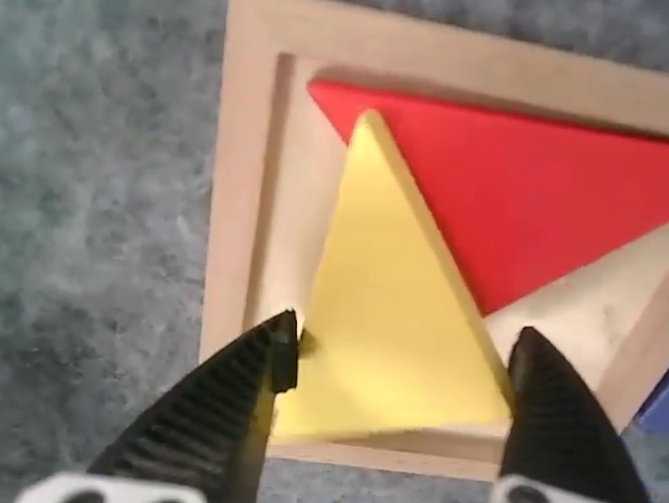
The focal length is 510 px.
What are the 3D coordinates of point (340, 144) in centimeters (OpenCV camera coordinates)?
(0.1, -2.3, 10.8)

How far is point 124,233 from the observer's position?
0.406 feet

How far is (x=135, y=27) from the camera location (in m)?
0.100

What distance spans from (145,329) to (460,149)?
0.312 ft

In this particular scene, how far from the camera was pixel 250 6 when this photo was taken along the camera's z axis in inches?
3.52

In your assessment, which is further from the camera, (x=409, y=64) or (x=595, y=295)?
(x=595, y=295)

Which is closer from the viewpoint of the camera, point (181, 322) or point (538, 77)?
point (538, 77)

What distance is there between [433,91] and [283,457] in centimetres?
11.6

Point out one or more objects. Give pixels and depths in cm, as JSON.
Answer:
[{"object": "square wooden tray", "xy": [249, 148], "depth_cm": 10.3}]

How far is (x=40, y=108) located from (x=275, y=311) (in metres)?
0.071

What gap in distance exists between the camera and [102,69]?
0.104 metres

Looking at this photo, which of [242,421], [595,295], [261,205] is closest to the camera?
[242,421]

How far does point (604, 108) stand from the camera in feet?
0.330

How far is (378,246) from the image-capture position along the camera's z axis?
0.356 feet

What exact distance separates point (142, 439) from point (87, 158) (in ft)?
0.211

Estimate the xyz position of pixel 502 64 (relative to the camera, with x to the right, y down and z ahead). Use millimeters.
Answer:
(31, -35, 96)

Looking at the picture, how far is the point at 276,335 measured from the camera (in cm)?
11.3

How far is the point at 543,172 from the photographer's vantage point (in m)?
0.106
